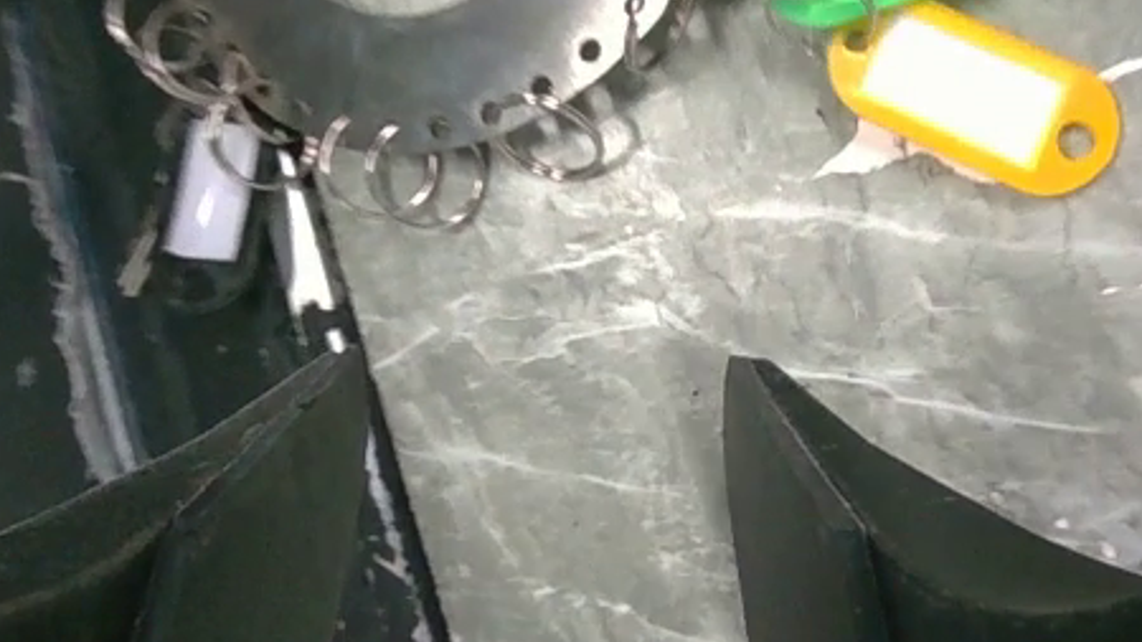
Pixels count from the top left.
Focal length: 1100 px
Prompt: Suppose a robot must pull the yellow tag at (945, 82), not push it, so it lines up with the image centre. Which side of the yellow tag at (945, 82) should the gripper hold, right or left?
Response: left

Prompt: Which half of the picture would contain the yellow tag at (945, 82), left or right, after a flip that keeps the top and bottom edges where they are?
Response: left

